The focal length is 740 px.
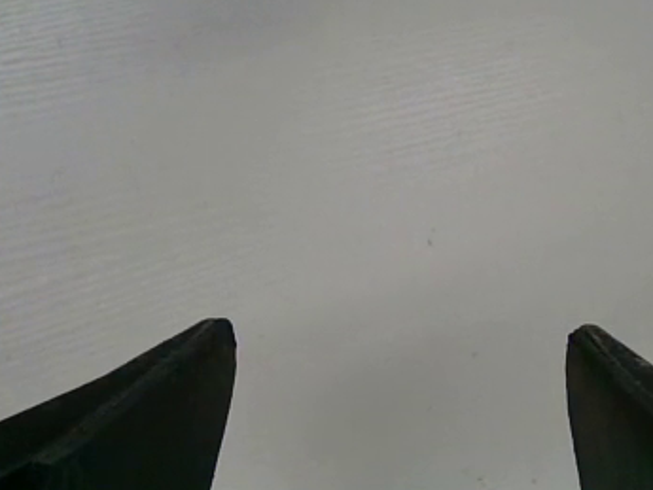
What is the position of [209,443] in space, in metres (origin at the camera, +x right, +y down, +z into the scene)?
(-0.021, 0.036, 0.136)

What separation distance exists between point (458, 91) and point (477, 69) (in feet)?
0.055

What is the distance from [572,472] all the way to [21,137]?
34.5cm

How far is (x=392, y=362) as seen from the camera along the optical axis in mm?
393

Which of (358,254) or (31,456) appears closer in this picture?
(31,456)

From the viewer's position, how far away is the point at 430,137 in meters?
0.389

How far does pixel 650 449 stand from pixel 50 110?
316mm

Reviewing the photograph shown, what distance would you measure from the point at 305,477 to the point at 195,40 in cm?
22.4

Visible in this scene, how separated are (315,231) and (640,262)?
20.0 cm

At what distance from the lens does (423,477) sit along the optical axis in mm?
403

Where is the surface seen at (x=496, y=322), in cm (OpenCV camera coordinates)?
(9.6, 4.4, 40.6)

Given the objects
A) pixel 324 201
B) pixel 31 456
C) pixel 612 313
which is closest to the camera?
pixel 31 456

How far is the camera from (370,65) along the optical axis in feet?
1.242

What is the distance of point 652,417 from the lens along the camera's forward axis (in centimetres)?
9.0

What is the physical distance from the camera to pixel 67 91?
0.347 meters

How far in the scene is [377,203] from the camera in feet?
1.264

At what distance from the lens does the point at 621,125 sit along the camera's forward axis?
1.365 ft

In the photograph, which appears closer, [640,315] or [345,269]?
[345,269]

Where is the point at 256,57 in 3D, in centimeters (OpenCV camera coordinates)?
(-3.3, -9.0, 36.5)

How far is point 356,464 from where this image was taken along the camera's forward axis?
39.3 cm

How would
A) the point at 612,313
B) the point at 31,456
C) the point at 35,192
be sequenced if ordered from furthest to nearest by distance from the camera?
the point at 612,313, the point at 35,192, the point at 31,456

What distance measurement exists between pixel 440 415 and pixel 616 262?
13.9 cm

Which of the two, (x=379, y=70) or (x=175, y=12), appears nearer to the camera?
(x=175, y=12)
